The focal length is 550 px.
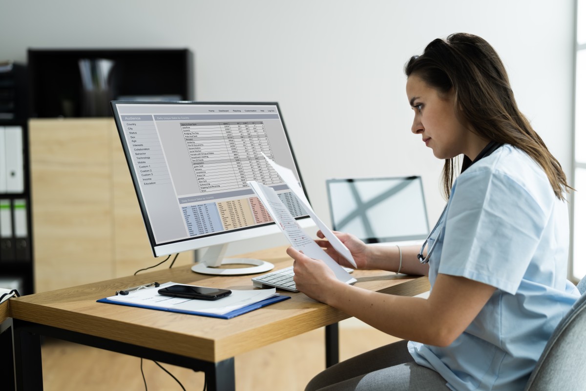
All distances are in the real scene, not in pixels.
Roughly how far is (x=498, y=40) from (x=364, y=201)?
1911mm

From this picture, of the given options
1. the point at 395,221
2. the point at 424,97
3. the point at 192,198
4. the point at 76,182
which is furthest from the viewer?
the point at 76,182

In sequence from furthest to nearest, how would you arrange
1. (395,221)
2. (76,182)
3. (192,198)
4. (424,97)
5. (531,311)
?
(76,182) > (395,221) > (192,198) > (424,97) > (531,311)

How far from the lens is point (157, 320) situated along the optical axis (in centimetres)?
101

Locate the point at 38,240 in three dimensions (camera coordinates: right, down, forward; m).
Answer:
(-1.41, 0.25, 3.05)

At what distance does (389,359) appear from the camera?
1374mm

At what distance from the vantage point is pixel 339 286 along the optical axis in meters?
1.09

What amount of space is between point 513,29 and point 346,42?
38.8 inches

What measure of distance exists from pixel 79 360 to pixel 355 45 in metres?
2.36

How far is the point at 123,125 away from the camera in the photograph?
132 cm

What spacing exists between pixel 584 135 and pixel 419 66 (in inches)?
97.2

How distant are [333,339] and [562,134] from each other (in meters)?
2.25

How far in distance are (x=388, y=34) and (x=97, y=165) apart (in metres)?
1.85

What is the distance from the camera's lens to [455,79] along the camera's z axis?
109cm

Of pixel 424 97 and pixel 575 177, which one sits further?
pixel 575 177

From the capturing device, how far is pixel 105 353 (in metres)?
3.03

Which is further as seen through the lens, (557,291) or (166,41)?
(166,41)

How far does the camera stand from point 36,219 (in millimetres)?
3047

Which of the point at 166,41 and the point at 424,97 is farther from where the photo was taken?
the point at 166,41

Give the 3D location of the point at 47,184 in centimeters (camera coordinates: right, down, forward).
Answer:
(-135, -6, 302)

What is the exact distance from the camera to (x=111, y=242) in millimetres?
3047

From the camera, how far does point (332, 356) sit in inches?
71.9

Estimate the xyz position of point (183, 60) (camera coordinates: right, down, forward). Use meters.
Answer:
(-0.64, -0.79, 3.24)
